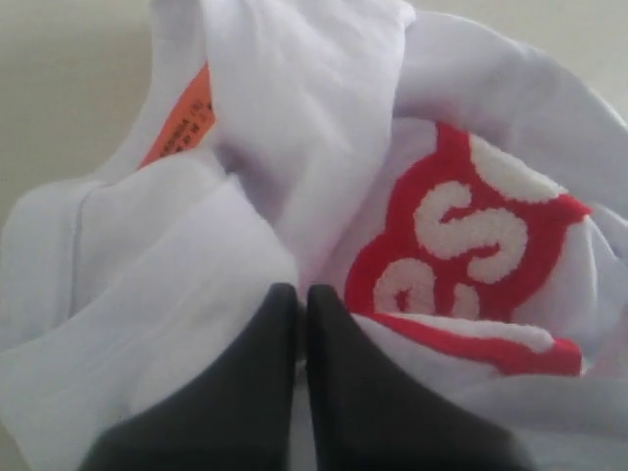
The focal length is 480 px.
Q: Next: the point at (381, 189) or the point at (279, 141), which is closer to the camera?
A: The point at (279, 141).
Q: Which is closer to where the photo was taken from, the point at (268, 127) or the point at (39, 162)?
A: It looks like the point at (268, 127) is nearer.
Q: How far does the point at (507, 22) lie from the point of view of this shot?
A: Somewhere near 27.8 cm.
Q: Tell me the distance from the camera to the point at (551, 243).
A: 18.6 cm.
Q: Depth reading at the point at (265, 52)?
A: Around 15.7 cm.
